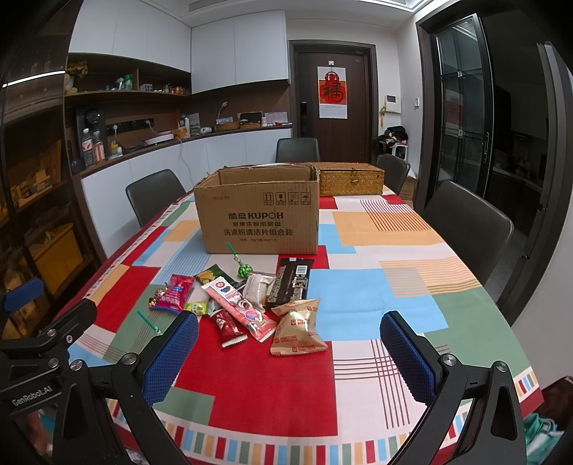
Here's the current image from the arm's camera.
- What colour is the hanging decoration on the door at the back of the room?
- The hanging decoration is mainly red, with a white upper part.
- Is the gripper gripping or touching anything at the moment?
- No, the gripper isn't holding or touching anything.
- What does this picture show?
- Black robot grippers reach toward a dining table with a colourful patterned cloth, which holds a cardboard box, a woven box and a pile of snack packets, with chairs and cabinets around it.
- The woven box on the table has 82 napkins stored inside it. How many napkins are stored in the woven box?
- 82 napkins
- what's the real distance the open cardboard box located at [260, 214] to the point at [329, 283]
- Close to 0.17 meters.
